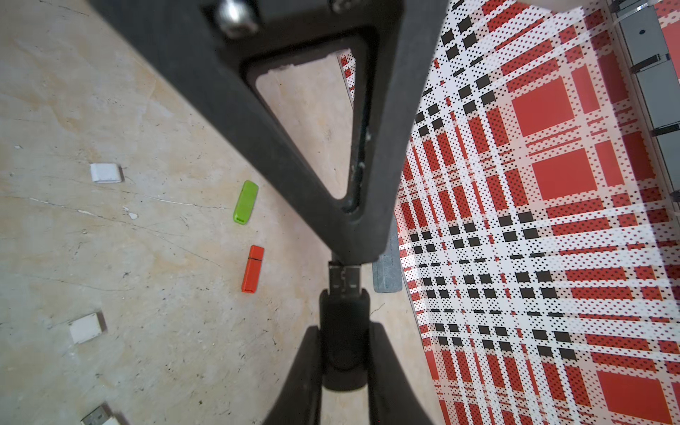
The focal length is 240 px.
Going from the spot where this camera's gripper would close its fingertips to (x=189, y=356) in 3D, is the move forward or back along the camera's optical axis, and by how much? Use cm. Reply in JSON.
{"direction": "forward", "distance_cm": 15.0}

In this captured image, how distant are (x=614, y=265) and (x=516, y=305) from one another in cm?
16.6

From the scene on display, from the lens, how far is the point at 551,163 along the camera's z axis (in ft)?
1.370

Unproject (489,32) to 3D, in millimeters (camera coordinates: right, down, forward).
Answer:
(273, -306, 439)

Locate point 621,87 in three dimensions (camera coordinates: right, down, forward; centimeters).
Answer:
(41.5, -16.9, 35.2)

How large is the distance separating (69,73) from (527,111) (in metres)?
0.629

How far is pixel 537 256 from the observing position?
455mm

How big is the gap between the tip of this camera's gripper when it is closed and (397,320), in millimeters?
482

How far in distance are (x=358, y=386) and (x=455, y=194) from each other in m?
0.513

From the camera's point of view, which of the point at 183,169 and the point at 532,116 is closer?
the point at 183,169

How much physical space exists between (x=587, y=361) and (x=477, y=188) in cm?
34.6

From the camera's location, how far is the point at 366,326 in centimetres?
9.0

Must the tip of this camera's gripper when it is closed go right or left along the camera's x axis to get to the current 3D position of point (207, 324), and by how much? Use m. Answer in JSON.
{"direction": "left", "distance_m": 0.151}

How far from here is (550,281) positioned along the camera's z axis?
44.6 centimetres

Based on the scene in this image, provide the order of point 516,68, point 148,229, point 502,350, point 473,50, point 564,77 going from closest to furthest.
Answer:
point 148,229, point 564,77, point 516,68, point 473,50, point 502,350

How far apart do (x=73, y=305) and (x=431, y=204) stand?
0.582 m

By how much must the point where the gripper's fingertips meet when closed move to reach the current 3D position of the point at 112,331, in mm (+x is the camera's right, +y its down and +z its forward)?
(-204, 51, 115)

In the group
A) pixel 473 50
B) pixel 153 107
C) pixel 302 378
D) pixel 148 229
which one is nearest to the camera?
pixel 302 378

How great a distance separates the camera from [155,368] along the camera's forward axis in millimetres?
225

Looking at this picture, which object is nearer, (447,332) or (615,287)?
(615,287)

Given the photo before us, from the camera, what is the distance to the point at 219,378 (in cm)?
25.9

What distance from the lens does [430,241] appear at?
0.586 m

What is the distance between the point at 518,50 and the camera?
41.9 cm

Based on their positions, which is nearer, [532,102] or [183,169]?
[183,169]

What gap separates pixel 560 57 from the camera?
0.387 m

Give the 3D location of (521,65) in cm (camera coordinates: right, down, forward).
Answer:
(31.7, -23.7, 42.0)

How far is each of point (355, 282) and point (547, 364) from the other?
61.3cm
